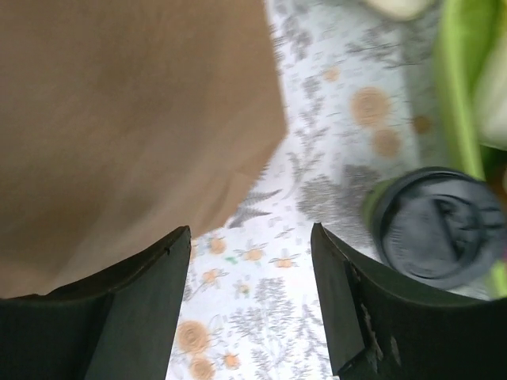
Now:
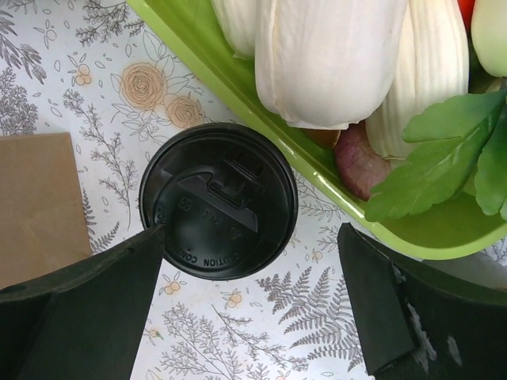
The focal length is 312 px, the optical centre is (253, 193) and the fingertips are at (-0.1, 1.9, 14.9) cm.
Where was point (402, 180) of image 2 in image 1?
out of view
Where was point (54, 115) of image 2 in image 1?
[288, 87]
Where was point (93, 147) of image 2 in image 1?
[301, 125]
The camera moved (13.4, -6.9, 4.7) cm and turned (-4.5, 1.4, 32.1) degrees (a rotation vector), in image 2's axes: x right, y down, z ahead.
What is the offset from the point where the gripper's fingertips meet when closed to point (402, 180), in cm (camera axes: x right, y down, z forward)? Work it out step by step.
In image 1: out of view, so can't triangulate
Depth by eye ≈ 16.6 cm
Right of the camera = (x - centre x) * depth / focal length = (402 - 253) * 16.6 / 312 = 7.9 cm
Down from the camera = (y - centre y) * depth / focal length = (180 - 193) * 16.6 / 312 = -0.7 cm
Offset = (right, down, depth) - fingertips = (7.9, -0.7, 16.6) - (-0.1, 1.9, 14.9) = (8.0, -2.6, 1.7) cm
If I closed now, would that point be between the fingertips? no
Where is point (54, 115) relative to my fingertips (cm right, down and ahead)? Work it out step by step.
In image 1: (288, 87)
Lens distortion: small
Without the rotation = (288, 87) rotated by (4.5, -1.4, -32.1) degrees = (211, 60)
Parallax in x = 211 - 54 = 157 px
Pixels from centre = 211 - 253 = -42 px
Depth = (focal length * move right - pixels from centre * move ahead) / parallax = (312 * 13.4 - (-42) * 4.7) / 157 = (4180.8 - (-197.4)) / 157 = 4378.2 / 157 = 27.9 cm
Right of the camera ≈ -18.1 cm
Down from the camera ≈ -7.1 cm
Offset = (right, down, depth) - fingertips = (-18.1, -7.1, 27.9) - (-0.1, 1.9, 14.9) = (-18.0, -9.0, 13.0) cm
If I closed now, would that point be between the fingertips? no
